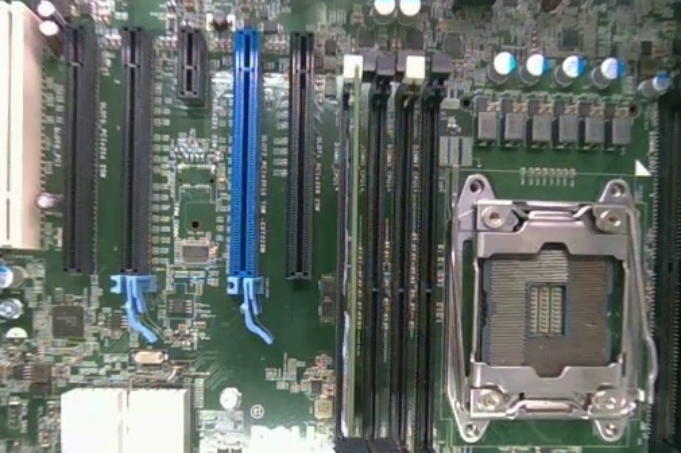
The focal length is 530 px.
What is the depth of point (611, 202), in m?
0.206
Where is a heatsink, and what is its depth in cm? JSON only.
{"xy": [126, 438], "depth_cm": 19.2}
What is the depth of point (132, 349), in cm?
20.1
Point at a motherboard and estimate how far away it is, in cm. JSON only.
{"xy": [267, 209], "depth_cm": 20.2}
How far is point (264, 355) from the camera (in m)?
0.203
